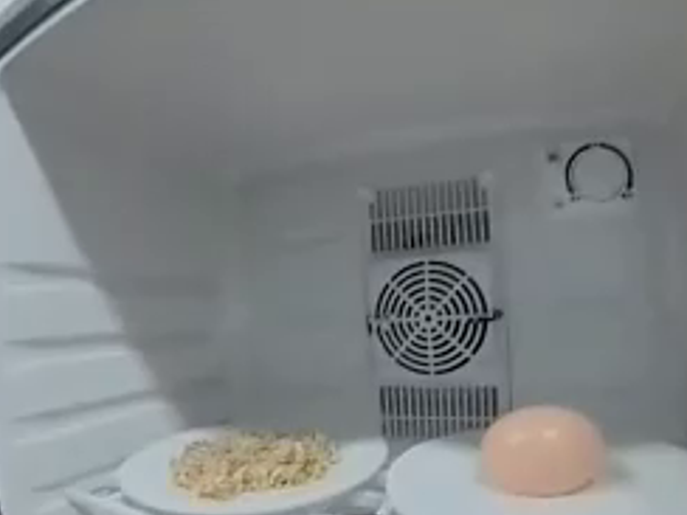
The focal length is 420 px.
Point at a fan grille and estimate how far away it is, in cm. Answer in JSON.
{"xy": [435, 316], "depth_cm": 30.1}
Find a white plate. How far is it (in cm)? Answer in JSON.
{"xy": [660, 502], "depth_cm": 16.4}
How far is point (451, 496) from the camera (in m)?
0.19
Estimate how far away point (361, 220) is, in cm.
32.0
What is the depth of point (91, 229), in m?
0.23
